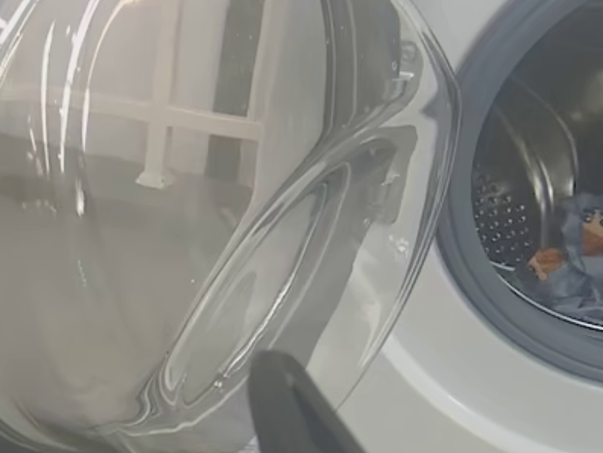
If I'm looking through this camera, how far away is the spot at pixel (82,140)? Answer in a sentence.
Measured from the camera, the spot at pixel (82,140) is 10.8 inches away.
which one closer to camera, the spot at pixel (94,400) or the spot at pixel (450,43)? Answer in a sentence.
Comparing the spot at pixel (94,400) with the spot at pixel (450,43), the nearer to the camera is the spot at pixel (94,400).
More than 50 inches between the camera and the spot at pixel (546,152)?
Nope.
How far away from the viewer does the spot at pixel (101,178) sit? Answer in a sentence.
Measured from the camera, the spot at pixel (101,178) is 11.2 inches away.
